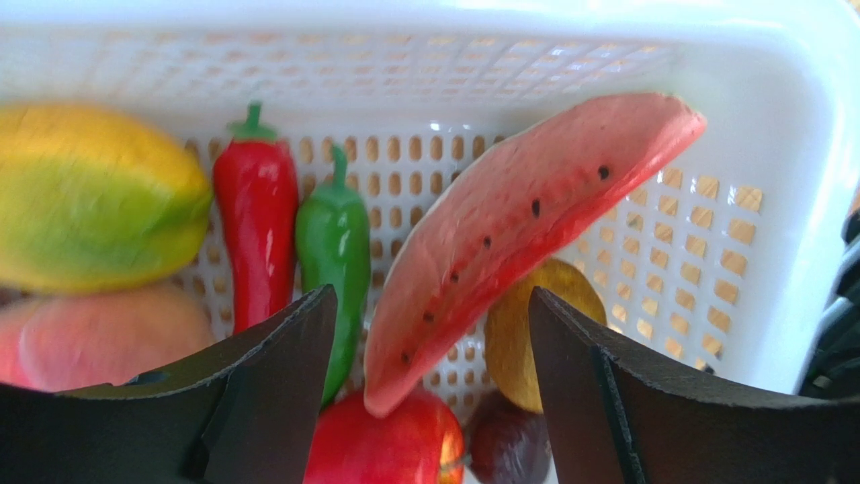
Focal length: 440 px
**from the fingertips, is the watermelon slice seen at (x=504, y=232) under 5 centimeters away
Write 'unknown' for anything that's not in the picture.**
yes

